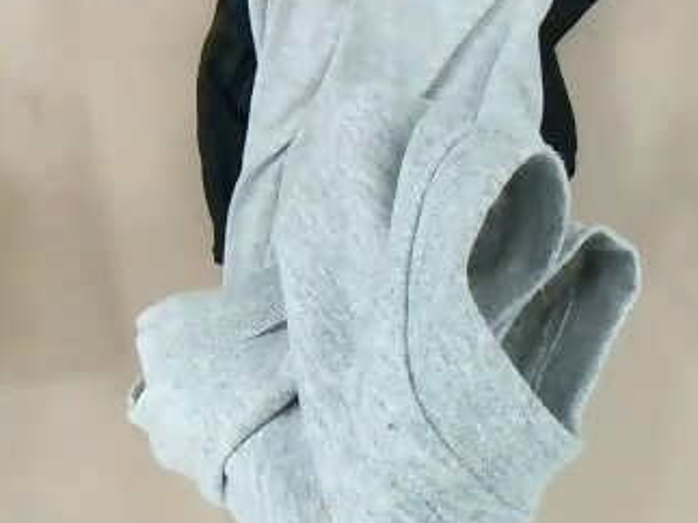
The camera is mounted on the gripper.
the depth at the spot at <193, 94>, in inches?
18.7in
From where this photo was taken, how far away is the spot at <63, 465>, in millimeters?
533mm
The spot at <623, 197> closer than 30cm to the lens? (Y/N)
N
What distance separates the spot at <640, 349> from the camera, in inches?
19.4in
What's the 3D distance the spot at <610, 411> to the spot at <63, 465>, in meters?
0.392m
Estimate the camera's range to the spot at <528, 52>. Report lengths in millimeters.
410mm
